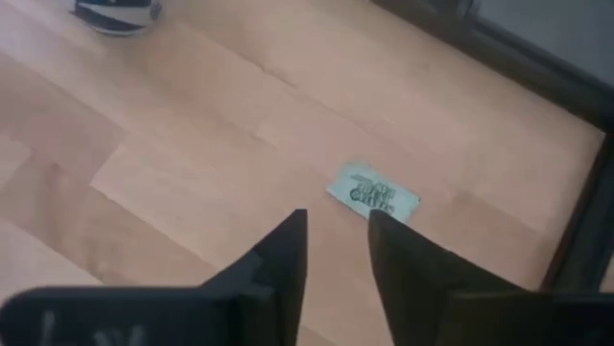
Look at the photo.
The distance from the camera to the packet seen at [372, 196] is 23 cm.
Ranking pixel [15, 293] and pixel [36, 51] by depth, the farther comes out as pixel [36, 51].
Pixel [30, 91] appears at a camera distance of 23 cm.
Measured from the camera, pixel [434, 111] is 24 cm away.
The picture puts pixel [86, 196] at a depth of 22 cm.
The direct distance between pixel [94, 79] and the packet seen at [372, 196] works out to 23 cm.
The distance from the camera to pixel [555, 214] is 23 cm.
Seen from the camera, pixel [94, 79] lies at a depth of 24 cm.
